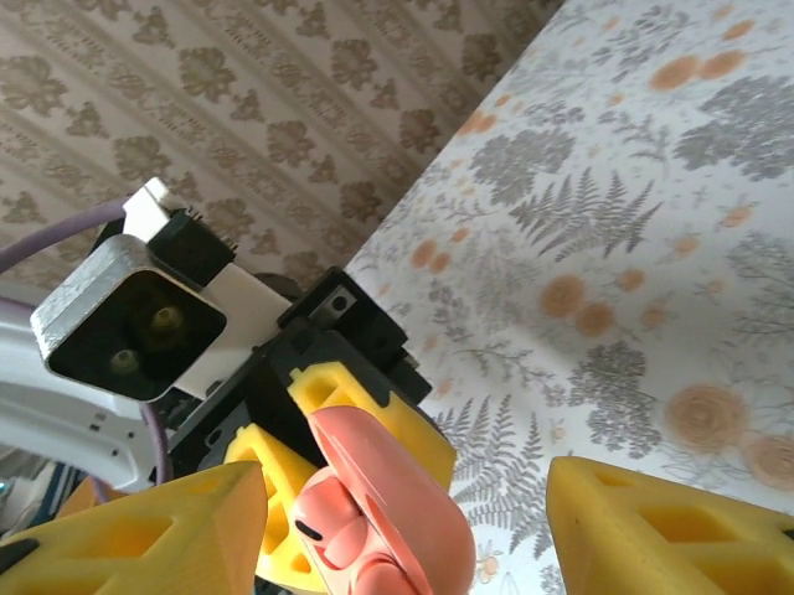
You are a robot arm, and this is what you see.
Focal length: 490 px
Operator: Please identify which of the coral-pink charging case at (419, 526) and the earbud at (326, 515) is closest to the gripper fingertips. Tell me briefly.
Robot: the coral-pink charging case
